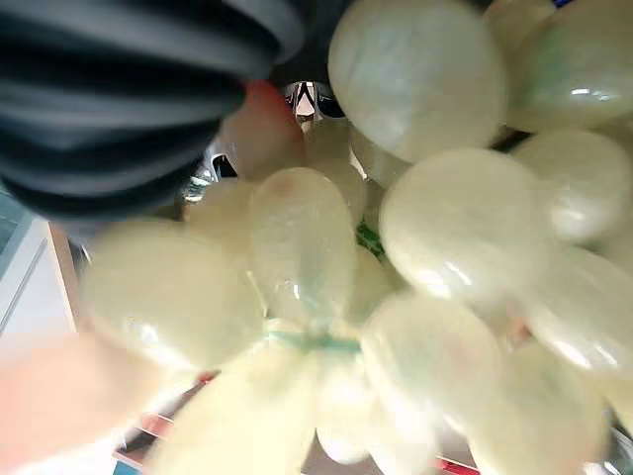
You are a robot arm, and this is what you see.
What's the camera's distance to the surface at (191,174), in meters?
0.062 meters
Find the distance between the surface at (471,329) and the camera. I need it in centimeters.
6.2 centimeters
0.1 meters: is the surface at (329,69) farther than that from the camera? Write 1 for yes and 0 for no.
0
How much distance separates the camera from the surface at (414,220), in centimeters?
6.2 centimeters
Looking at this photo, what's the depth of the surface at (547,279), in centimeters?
6.2 centimeters
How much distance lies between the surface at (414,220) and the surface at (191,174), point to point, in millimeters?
45 millimeters
